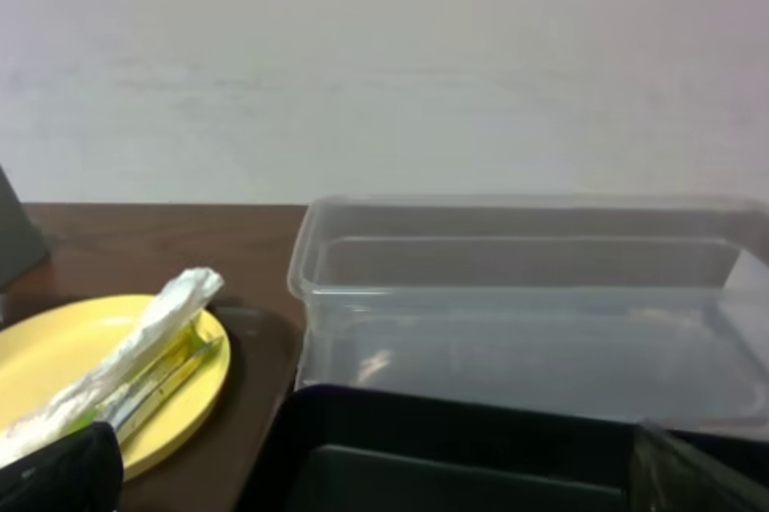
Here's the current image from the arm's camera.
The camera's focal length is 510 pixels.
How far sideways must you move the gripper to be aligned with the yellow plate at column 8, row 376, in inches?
9.9 inches to the left.
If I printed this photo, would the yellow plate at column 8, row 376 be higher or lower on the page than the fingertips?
Higher.
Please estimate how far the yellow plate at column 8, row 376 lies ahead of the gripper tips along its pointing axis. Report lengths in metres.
0.220 metres.
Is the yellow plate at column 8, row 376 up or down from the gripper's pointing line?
Down.
